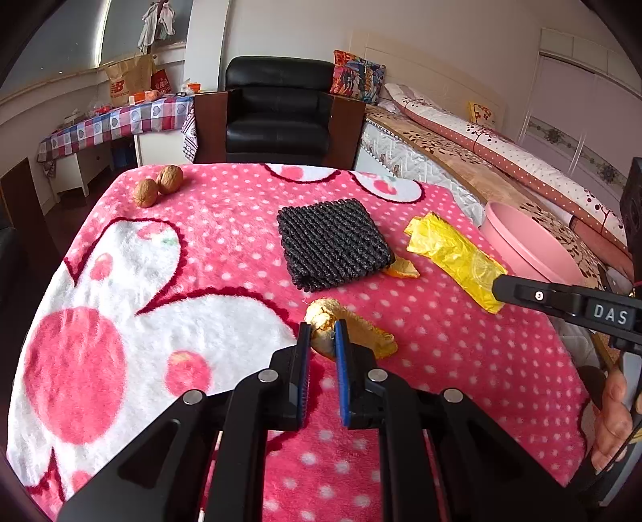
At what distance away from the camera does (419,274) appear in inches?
8.67

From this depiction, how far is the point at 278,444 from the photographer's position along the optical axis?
0.100 metres

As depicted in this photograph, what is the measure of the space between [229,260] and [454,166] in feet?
2.370

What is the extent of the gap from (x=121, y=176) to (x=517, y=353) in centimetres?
50.8

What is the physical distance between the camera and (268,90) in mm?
1325

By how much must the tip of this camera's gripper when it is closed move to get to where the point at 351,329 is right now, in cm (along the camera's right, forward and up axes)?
(1.6, 0.3, -0.1)

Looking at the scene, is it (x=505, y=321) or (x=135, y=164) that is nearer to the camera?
(x=505, y=321)

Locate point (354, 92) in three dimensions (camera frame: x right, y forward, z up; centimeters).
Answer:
(22.0, 137.6, 116.6)

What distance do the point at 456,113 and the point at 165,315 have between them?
8.115 feet

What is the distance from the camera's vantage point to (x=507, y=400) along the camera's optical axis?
12.5 cm

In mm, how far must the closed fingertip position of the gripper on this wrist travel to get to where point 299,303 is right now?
46

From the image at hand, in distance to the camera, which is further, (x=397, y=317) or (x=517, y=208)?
(x=517, y=208)

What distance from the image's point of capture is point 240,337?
5.69 inches

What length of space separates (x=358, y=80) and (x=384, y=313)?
1.748m

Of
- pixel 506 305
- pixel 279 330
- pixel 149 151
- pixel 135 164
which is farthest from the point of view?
pixel 135 164

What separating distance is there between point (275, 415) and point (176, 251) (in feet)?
0.573

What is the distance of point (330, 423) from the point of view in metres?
0.113

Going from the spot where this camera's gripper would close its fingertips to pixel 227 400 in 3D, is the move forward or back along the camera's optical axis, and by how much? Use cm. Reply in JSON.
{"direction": "back", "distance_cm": 6.1}

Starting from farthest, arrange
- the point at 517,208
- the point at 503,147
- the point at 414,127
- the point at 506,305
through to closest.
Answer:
1. the point at 414,127
2. the point at 503,147
3. the point at 517,208
4. the point at 506,305

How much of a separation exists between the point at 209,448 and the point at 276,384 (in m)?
0.033

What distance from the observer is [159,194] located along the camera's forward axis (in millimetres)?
248

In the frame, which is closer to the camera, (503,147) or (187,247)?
(187,247)

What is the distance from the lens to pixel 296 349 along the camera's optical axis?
9.6 cm

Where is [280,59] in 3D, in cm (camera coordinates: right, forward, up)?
(-28.8, 126.4, 142.9)

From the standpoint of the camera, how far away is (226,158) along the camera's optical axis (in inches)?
46.25

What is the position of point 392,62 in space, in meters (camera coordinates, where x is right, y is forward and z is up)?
(0.537, 1.353, 1.543)

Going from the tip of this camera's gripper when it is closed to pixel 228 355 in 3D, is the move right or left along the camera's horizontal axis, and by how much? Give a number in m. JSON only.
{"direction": "left", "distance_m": 0.055}
